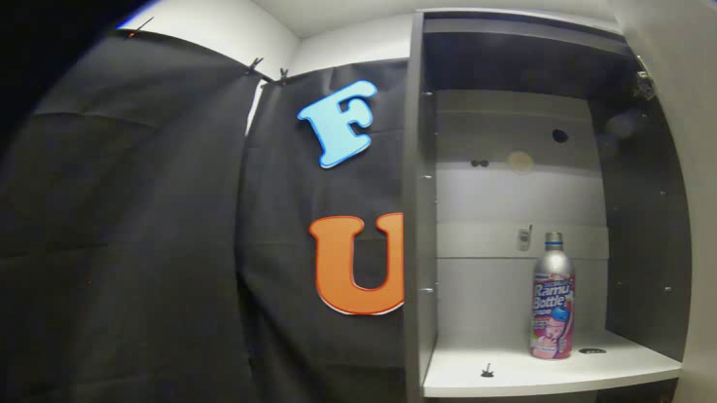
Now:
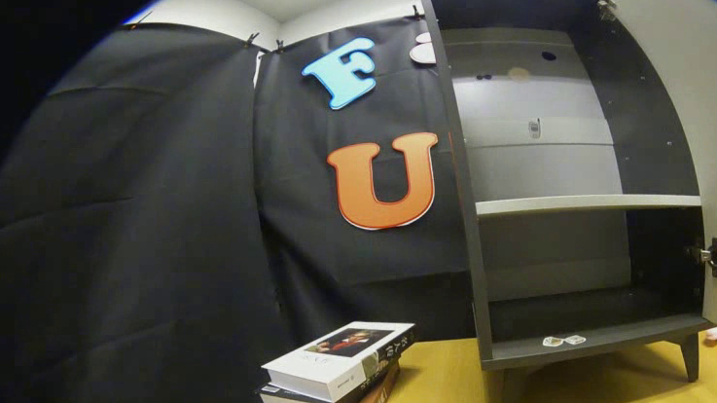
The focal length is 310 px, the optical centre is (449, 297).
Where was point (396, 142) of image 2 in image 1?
[381, 220]
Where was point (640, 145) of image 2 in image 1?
[639, 270]
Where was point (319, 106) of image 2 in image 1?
[310, 161]
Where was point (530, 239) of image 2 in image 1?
hidden
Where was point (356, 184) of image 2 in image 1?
[335, 261]
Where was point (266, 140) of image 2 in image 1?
[253, 193]
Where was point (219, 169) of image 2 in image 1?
[201, 224]
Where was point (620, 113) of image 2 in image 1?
[626, 223]
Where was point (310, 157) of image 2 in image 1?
[294, 221]
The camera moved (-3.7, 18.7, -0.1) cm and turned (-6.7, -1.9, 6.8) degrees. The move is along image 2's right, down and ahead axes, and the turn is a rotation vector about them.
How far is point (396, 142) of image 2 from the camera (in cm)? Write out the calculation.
Same point in image 1: (381, 220)
Lens distortion: too large to triangulate
Depth by eye ~ 73.5 cm
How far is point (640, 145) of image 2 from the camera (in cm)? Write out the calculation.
Same point in image 1: (639, 270)
Lens distortion: too large to triangulate
Depth by eye ~ 44.6 cm
